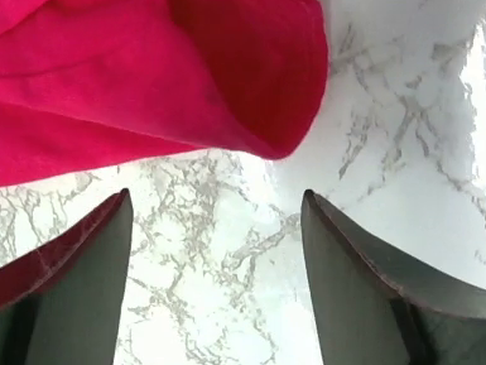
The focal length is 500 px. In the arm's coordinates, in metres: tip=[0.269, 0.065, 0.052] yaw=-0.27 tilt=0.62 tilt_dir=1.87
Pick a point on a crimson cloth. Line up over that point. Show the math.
Crimson cloth: pixel (54, 3)
Spot straight below the gripper: (257, 154)
Offset right in the image ≈ -0.075 m
Offset up in the image ≈ 0.055 m
Image right, in the arm's axes = (cos(yaw), sin(yaw)) = (cos(-0.27), sin(-0.27)) = (0.964, -0.267)
Image up, in the arm's axes = (-sin(yaw), cos(yaw)) = (0.267, 0.964)
Move = offset right * image right + offset up * image up = -0.075 * (0.964, -0.267) + 0.055 * (0.267, 0.964) = (-0.058, 0.073) m
New position = tip + move = (0.269, 0.065) + (-0.058, 0.073) = (0.211, 0.138) m
Distance to move = sqrt((-0.058)^2 + 0.073^2) = 0.093 m
Lined up before moving (within 0.02 m)? 0.093 >= 0.02, so no
